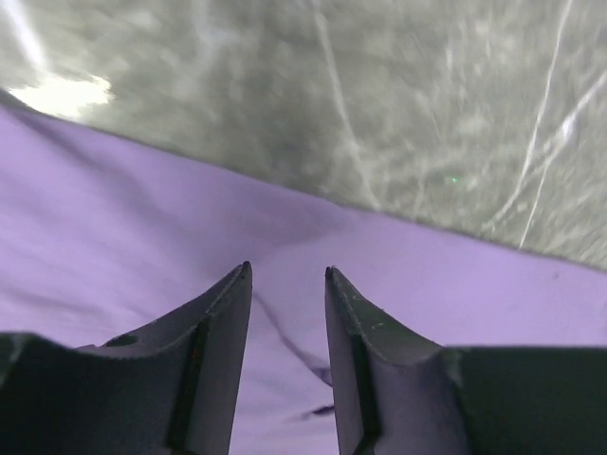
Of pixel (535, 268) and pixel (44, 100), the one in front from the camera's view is pixel (44, 100).
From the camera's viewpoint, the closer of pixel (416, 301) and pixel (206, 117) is pixel (206, 117).
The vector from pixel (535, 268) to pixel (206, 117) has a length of 25.2cm.
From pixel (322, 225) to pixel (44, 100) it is 12.9cm.
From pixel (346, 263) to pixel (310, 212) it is 3.9cm.
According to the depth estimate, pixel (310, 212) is 18.9cm from the camera.
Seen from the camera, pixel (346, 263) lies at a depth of 20.7cm.
